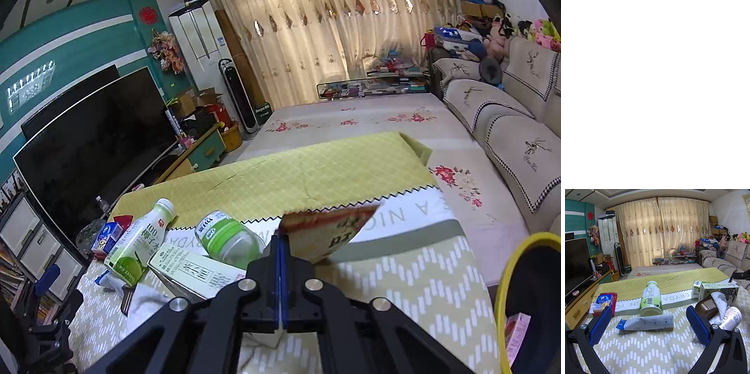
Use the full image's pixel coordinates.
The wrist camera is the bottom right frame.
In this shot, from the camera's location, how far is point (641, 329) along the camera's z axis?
0.584 ft

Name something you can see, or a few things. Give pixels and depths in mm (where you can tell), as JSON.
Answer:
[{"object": "white tube", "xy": [732, 318]}, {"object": "tissue pack", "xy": [604, 301], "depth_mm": 235}, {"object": "green carton", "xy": [718, 289], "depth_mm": 181}, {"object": "brown can", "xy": [706, 307], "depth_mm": 150}, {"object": "white cloth", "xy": [719, 303], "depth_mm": 141}, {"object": "green-and-white bottle", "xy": [651, 299], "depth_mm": 201}]

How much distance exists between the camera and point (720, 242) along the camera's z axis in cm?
190.7

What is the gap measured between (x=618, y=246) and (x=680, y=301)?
226.5 cm

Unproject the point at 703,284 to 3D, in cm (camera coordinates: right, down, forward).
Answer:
(11.6, 0.6, 21.0)

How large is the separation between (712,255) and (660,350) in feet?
7.415

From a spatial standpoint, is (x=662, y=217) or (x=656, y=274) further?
(x=662, y=217)

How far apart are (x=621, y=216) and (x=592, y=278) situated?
2094 mm

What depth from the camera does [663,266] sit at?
7.728 ft

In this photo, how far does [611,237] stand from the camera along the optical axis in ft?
6.710

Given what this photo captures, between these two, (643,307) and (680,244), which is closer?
(643,307)

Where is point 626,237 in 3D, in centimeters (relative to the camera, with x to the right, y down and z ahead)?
(-92.8, -138.7, 246.7)

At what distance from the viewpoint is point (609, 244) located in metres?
2.070

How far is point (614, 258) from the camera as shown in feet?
7.110

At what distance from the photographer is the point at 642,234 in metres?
2.488

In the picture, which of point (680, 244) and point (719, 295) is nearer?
point (719, 295)

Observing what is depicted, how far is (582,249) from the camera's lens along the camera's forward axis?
4.092 ft

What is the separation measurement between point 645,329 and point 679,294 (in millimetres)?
168
